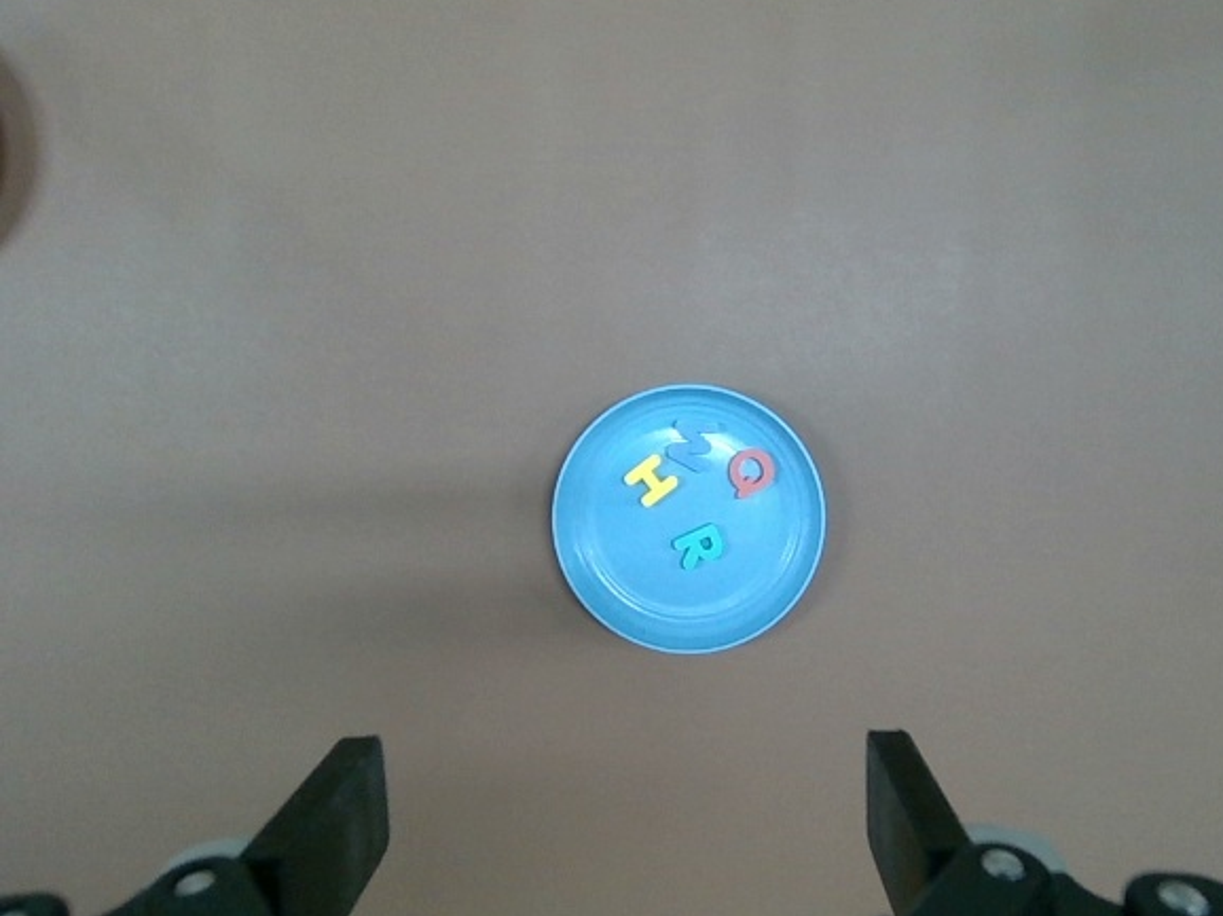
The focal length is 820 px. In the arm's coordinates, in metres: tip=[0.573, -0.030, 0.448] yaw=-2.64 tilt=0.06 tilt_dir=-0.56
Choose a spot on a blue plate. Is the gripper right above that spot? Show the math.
Blue plate: at (688, 521)
Spot straight below the gripper: (678, 485)
Gap right in the image ≈ 0.007 m
Gap up in the image ≈ -0.028 m
Image right, in the arm's axes = (cos(yaw), sin(yaw)) = (cos(-2.64), sin(-2.64)) = (-0.877, -0.481)
Image up, in the arm's axes = (-sin(yaw), cos(yaw)) = (0.481, -0.877)
Move = gap right × image right + gap up × image up = 0.007 × (-0.877, -0.481) + (-0.028) × (0.481, -0.877) = (-0.020, 0.021) m
New position = tip + move = (0.573, -0.030) + (-0.020, 0.021) = (0.553, -0.009) m
Distance to move = √((-0.020)² + 0.021²) = 0.029 m
Lined up (within 0.02 m)? 0.029 ≥ 0.02, so no
